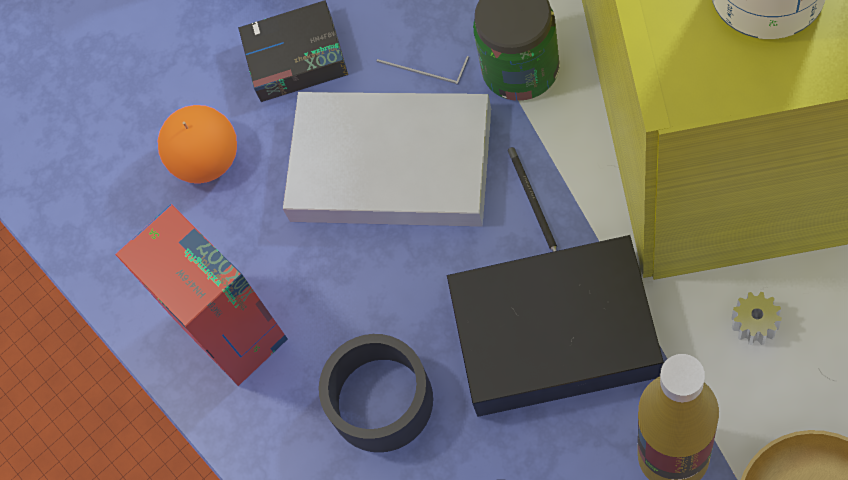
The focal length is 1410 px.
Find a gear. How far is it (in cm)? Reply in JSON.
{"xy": [758, 311], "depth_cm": 120.4}
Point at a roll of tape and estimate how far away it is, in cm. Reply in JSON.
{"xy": [353, 360], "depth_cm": 123.2}
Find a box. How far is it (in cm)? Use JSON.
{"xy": [203, 294], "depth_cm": 111.8}
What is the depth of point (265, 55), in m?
1.35
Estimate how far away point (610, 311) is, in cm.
119.6
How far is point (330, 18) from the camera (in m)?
1.36
